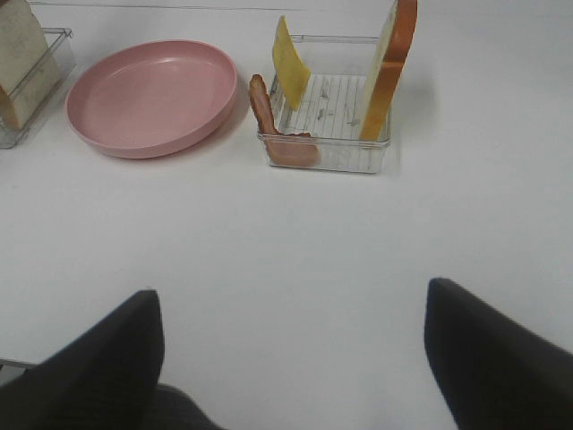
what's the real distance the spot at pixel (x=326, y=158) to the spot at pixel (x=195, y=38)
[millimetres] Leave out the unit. 330
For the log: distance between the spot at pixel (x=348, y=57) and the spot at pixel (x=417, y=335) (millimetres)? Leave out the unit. 359
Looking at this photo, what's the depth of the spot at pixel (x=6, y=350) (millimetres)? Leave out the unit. 371
